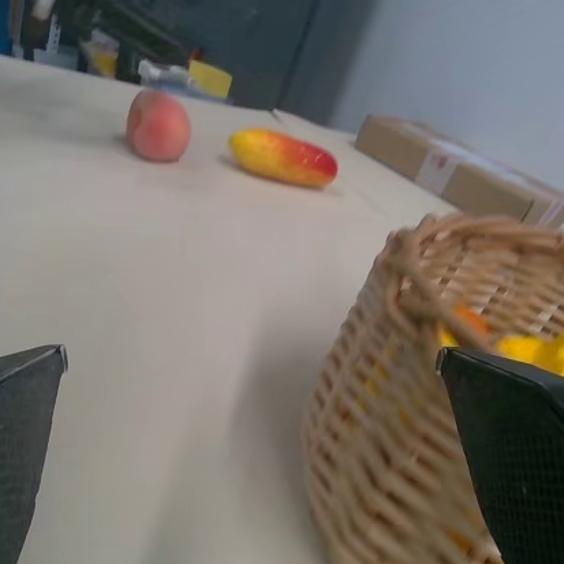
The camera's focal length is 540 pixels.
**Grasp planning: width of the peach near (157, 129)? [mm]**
Approximately 52mm.

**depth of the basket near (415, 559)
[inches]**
Approximately 6.4in.

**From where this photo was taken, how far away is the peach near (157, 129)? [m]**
Approximately 0.449m.

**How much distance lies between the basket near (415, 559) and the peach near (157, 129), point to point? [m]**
Approximately 0.386m.

